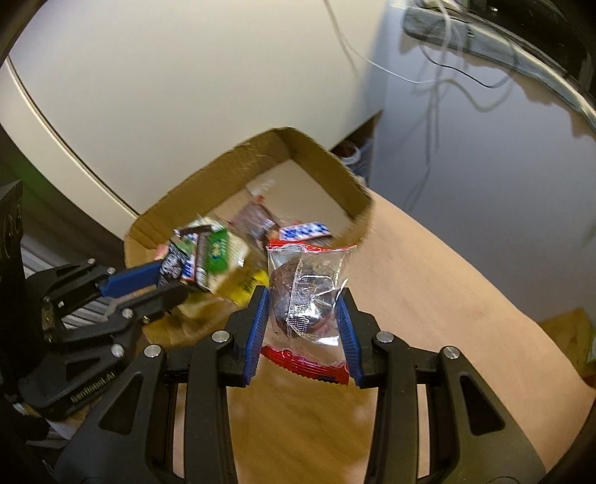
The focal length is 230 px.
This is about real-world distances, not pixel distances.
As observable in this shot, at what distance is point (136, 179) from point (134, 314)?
0.20 m

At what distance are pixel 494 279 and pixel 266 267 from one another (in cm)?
84.3

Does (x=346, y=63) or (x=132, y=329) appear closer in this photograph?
(x=132, y=329)

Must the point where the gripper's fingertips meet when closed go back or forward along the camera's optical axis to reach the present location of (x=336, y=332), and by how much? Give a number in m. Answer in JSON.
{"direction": "back", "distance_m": 0.022}

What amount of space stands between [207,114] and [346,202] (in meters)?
0.21

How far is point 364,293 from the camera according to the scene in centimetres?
22.1

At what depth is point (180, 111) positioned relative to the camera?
220 mm

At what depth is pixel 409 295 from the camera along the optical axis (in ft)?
0.69

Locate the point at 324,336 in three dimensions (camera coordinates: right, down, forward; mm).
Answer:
(12, 50, 106)

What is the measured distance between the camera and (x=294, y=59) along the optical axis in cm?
27.9

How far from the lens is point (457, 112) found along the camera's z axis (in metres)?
0.39

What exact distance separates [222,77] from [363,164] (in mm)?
589

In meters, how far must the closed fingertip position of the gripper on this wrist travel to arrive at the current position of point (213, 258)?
0.12

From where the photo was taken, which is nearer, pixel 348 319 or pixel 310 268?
pixel 348 319

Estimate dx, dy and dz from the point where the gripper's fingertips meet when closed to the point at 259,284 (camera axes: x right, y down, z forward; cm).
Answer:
(-4.3, 1.4, 10.2)

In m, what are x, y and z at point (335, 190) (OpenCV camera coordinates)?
(0.042, -0.053, 0.263)

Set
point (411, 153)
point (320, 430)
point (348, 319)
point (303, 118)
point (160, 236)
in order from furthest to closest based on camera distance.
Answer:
point (411, 153)
point (303, 118)
point (160, 236)
point (320, 430)
point (348, 319)

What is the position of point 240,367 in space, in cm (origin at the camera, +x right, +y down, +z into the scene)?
(-2.0, 4.5, 6.6)

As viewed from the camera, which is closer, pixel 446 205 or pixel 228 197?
pixel 228 197

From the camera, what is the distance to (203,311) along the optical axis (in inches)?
8.07

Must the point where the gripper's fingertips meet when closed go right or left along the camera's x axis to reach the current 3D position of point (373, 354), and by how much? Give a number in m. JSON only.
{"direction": "right", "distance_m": 0.025}

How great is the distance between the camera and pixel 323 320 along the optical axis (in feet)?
0.34

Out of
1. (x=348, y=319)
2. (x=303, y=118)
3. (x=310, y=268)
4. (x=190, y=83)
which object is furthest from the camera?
(x=303, y=118)

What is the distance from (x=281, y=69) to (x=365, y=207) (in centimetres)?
24.8

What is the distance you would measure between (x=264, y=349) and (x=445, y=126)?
60.7 cm

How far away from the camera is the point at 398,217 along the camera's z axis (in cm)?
25.8

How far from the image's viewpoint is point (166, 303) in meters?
0.13
